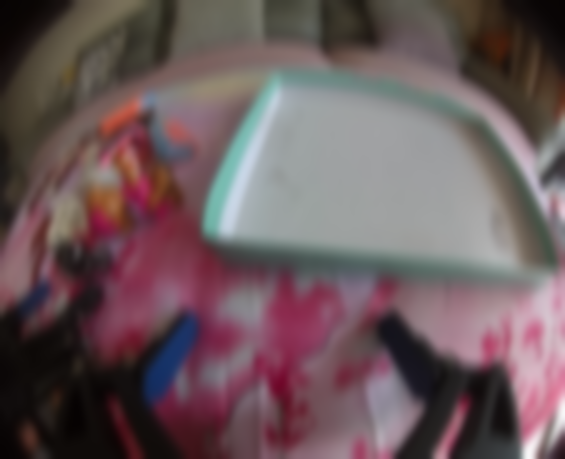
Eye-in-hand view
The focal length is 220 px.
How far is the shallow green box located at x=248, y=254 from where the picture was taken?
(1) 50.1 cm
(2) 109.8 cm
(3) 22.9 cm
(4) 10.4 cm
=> 4
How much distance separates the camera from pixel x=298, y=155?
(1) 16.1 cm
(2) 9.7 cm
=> 1
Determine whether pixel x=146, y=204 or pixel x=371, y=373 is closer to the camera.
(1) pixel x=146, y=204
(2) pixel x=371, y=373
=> 2
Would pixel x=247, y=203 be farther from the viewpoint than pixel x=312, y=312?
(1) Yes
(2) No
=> 1
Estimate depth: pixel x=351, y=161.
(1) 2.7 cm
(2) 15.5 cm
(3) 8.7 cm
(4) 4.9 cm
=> 2
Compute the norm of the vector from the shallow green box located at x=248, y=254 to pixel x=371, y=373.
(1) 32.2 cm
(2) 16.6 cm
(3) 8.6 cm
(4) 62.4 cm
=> 3
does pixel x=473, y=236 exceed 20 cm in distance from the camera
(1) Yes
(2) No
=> 2
